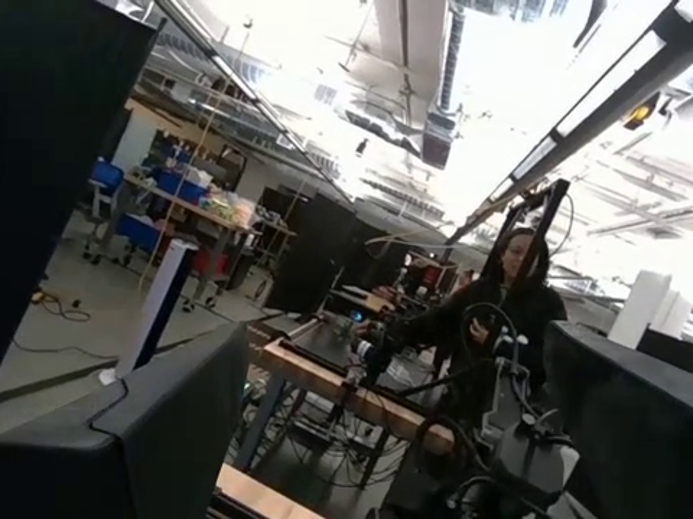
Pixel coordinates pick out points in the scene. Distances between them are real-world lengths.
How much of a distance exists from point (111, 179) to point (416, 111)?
3257 mm

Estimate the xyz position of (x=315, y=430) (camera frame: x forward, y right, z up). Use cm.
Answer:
(262.2, -17.4, -96.3)

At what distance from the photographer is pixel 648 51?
5.021 feet

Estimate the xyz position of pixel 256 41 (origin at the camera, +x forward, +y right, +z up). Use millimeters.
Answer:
(5022, -963, 2338)

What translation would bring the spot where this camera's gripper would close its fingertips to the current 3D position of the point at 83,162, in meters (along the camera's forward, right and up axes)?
(1.497, -0.909, 0.351)

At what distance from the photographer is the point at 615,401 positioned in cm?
7.9

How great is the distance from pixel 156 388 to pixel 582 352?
7.7 cm

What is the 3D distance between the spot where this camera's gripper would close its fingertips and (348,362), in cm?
186.1

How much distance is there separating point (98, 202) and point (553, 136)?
469.7 centimetres

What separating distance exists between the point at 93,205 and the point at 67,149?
13.199 feet

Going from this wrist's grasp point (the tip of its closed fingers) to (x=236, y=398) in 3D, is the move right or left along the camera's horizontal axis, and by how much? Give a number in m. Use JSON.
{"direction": "left", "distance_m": 0.036}

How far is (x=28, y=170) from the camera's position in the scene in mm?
1649

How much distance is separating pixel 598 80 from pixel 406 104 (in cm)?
294.1

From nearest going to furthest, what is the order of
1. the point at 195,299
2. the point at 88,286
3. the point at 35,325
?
the point at 35,325
the point at 88,286
the point at 195,299

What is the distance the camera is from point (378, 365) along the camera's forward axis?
69.21 inches

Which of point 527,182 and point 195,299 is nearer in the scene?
point 527,182

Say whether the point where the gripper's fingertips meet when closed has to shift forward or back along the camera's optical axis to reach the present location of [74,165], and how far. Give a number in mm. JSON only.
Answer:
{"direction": "forward", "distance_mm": 1503}

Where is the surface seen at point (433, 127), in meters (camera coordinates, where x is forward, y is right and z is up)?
(4.415, 0.828, 1.249)

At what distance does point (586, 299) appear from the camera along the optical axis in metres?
4.89

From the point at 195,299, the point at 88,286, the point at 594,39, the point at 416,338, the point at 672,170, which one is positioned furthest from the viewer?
the point at 195,299

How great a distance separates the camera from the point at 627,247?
459.2 centimetres

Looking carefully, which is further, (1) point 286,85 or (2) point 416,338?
(1) point 286,85

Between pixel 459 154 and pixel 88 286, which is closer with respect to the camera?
pixel 88 286

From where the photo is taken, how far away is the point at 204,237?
4745 mm

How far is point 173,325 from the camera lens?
3997 millimetres

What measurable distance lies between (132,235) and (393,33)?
3192 millimetres

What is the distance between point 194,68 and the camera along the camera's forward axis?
17.885ft
